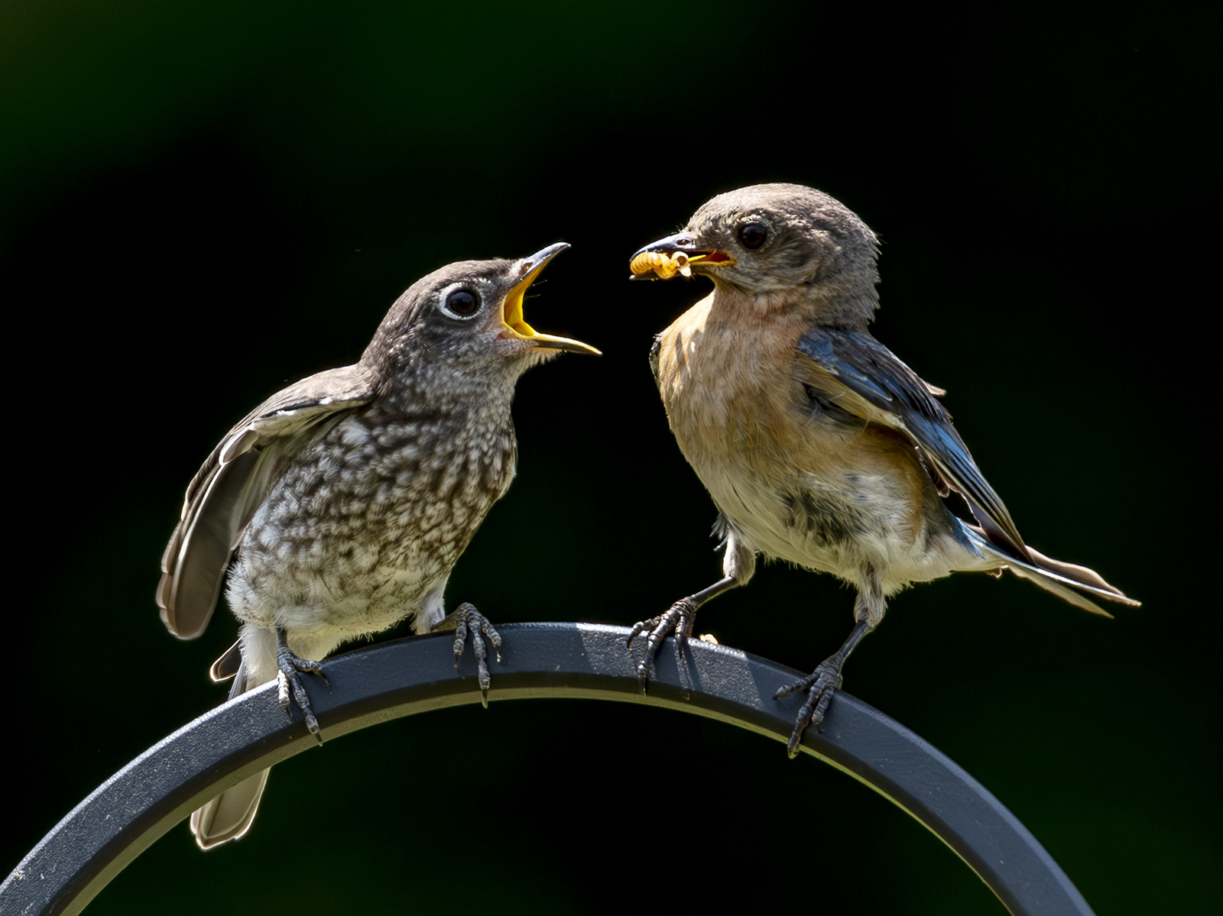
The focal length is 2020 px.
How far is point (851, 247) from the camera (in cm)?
35.0
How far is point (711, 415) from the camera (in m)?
0.34
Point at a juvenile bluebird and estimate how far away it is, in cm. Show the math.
Location: (358, 493)
Edge pixels: (191, 826), (562, 244)
Size in the image = √((562 - 191)² + (826 - 244)²) = 690 px
Real size ≈ 12.0 cm
Depth = focal length · real size / size in the image = 2020 · 12.0 / 690 = 35.1 cm
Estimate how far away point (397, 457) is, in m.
0.35
